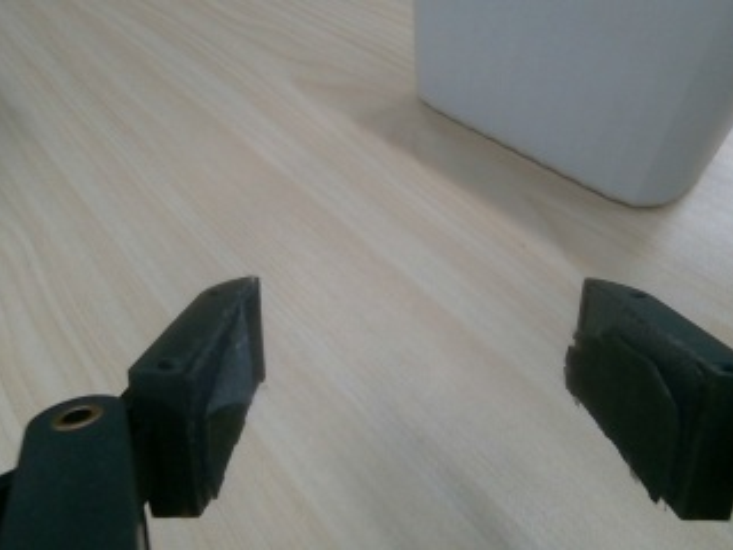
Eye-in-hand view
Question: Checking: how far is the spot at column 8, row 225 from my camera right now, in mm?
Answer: The camera is 236 mm from the spot at column 8, row 225.

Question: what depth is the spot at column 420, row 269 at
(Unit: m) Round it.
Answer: Approximately 0.20 m.

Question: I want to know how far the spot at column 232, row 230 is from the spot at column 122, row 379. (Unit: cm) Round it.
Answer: 8 cm or so.

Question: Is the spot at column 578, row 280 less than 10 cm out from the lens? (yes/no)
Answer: No.

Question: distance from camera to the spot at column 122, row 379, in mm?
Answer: It's 182 mm away.

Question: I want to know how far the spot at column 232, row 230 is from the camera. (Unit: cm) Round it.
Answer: Estimated at 22 cm.

